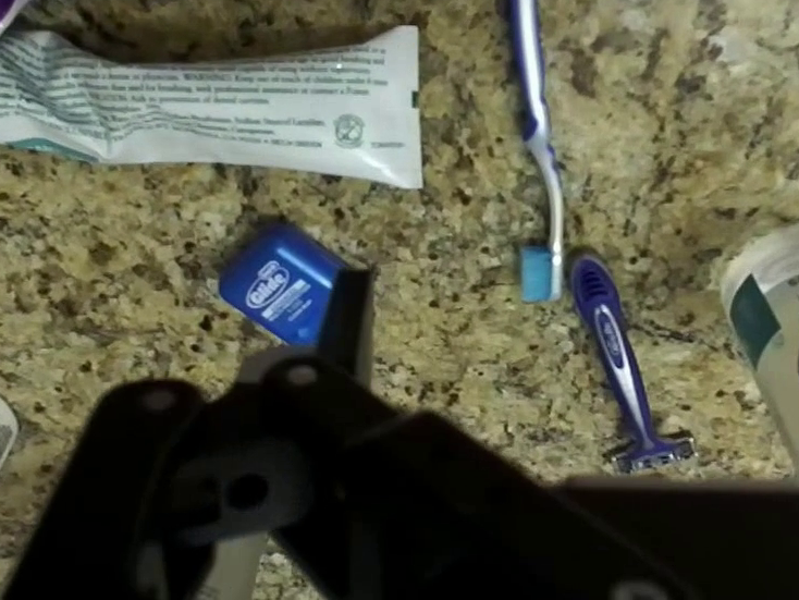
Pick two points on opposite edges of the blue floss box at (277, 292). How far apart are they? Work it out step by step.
True size ~ 4.0 cm
Opposite edges: (257, 322), (314, 239)
Size in the image = sqrt((314 - 257)**2 + (322 - 239)**2) = 101 px
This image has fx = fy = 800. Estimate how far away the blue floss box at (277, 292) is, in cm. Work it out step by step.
Depth = focal length * true size / size in the image = 800 * 4.0 / 101 = 31.7 cm
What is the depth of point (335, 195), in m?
0.303
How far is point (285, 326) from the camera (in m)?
0.312
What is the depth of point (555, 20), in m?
0.266
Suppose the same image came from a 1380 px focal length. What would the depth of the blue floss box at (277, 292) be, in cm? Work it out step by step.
Depth = focal length * true size / size in the image = 1380 * 4.0 / 101 = 54.7 cm
